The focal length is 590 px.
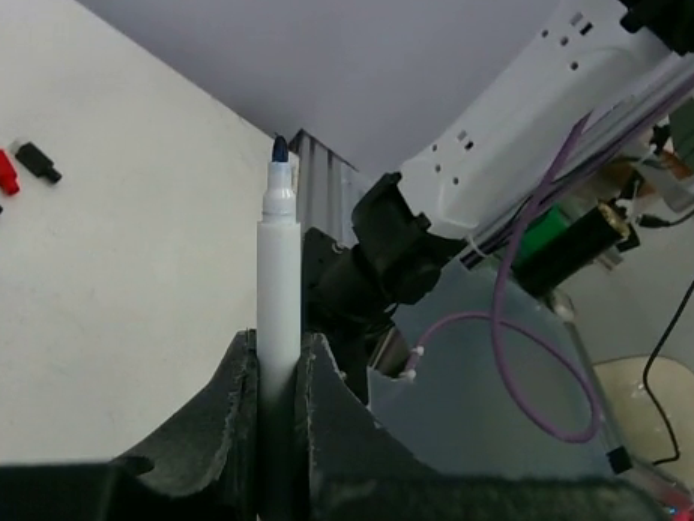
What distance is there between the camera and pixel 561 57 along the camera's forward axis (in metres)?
0.380

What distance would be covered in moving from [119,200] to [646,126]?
623 millimetres

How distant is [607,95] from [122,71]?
0.449 meters

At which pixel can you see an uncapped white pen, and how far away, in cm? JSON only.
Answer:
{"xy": [275, 254], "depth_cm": 11.6}

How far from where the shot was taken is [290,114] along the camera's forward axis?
75.0 cm

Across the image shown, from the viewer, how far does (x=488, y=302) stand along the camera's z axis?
33.14 inches

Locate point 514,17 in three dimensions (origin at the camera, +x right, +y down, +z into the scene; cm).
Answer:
(19.5, -28.4, 68.0)

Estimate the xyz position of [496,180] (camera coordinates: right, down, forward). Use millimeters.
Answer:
(109, -58, 430)

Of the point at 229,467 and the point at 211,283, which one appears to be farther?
the point at 211,283

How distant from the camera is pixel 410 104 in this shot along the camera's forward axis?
74.9 cm

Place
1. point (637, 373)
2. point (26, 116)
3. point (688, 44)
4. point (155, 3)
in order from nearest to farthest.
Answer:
point (688, 44)
point (26, 116)
point (155, 3)
point (637, 373)

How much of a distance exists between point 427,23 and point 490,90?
11.82 inches

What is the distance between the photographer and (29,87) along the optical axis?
467 mm

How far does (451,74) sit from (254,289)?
1.292ft

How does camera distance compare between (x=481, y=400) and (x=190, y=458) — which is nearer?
(x=190, y=458)

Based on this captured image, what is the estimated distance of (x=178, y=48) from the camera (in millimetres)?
684

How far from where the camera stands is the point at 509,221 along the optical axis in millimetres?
811

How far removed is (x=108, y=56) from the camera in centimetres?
57.5
